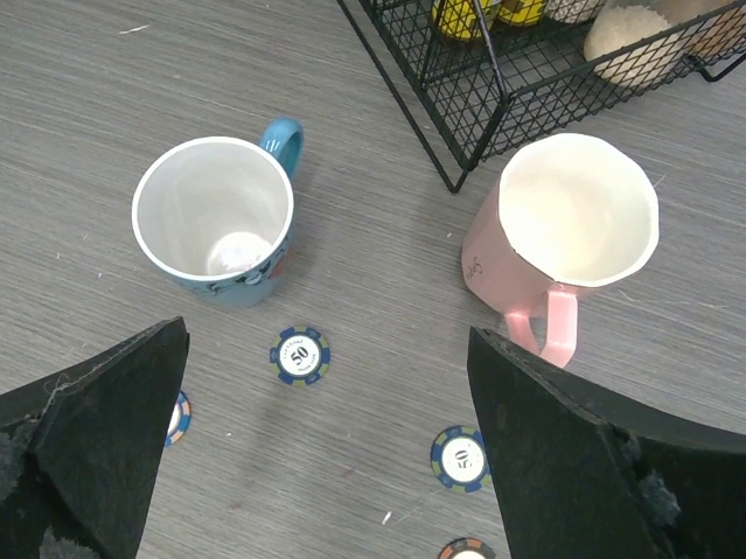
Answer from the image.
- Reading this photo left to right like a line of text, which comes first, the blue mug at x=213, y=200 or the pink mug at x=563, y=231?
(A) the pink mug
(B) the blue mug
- B
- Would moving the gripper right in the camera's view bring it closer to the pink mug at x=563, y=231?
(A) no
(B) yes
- B
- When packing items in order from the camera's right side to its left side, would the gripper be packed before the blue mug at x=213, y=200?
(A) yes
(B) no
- A
